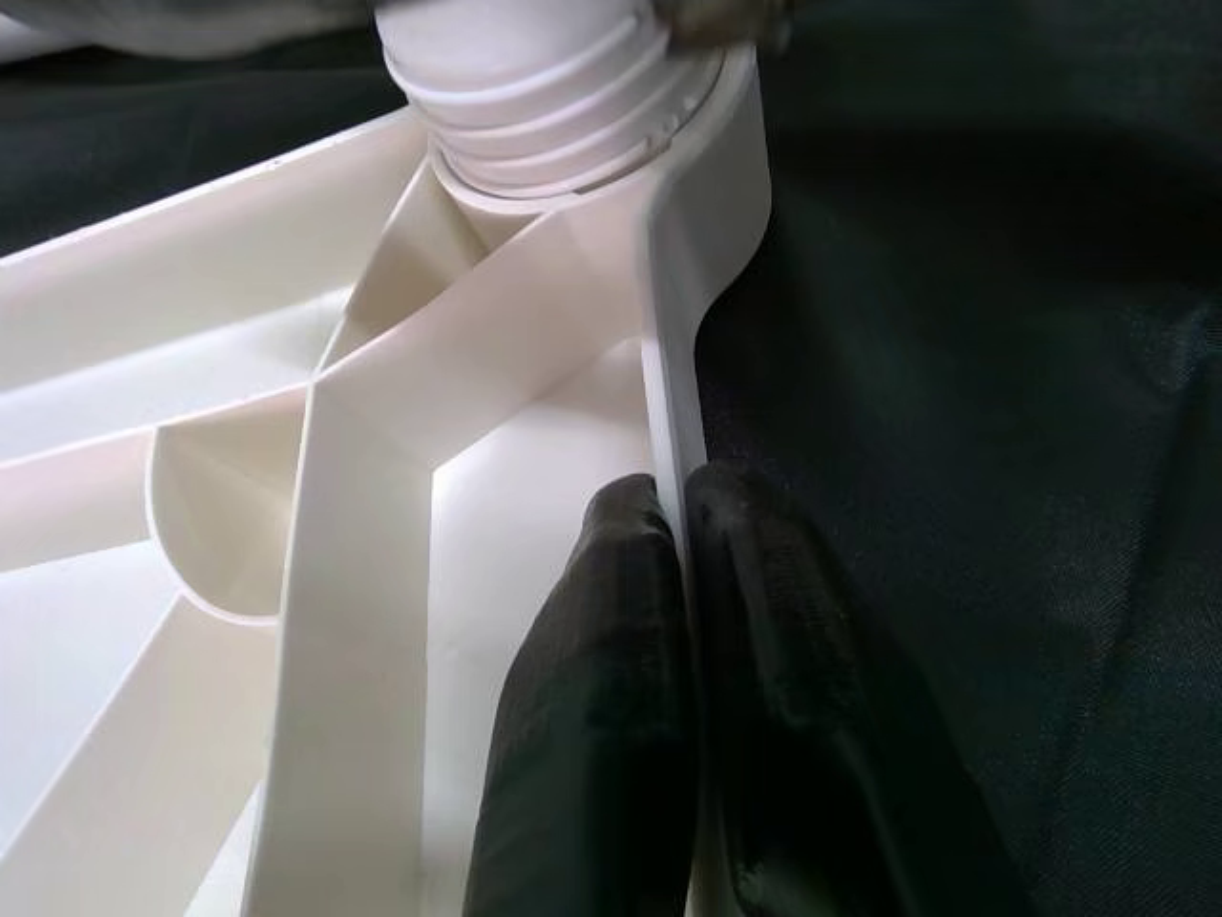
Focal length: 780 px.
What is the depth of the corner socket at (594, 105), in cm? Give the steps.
Physical size ≈ 4.3 cm
Endpoints: (411, 105), (697, 105)
Size in pixels = 697 - 411 = 286 px
Distance from the camera = focal length * physical size / size in pixels = 780 * 4.3 / 286 = 11.7 cm
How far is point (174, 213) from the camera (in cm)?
18.5
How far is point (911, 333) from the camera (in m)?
0.136
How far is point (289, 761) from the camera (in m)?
0.102
